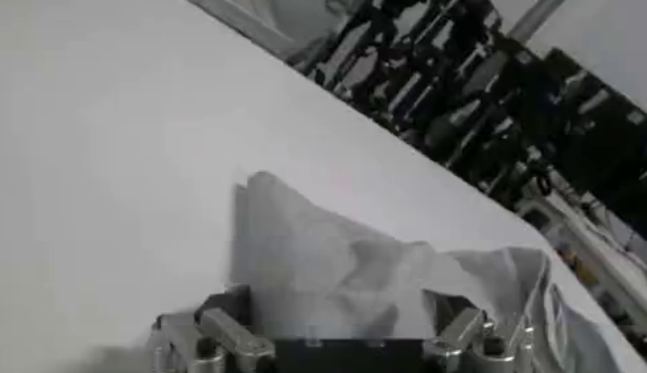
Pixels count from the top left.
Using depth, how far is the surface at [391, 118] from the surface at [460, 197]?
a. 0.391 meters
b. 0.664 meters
b.
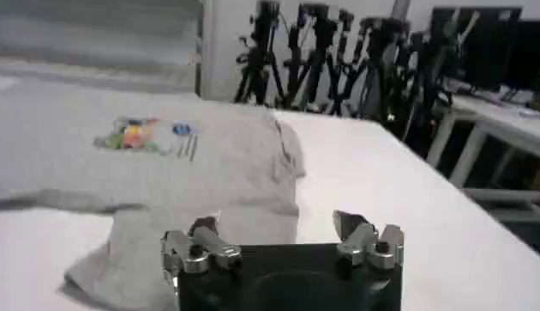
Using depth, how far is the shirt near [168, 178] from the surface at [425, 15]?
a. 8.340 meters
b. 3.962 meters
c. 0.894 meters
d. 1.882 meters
d.
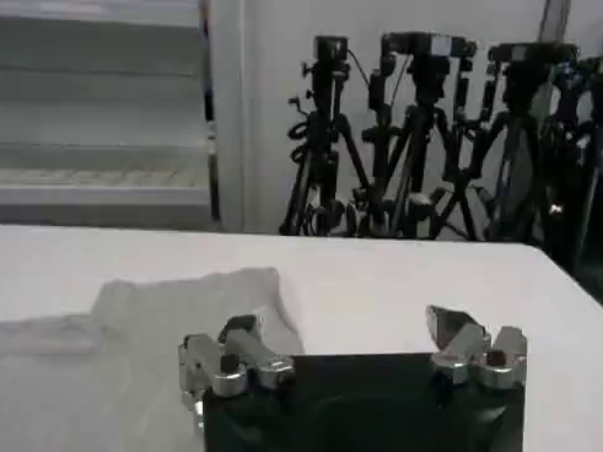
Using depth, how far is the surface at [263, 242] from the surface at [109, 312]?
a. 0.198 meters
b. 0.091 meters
a.
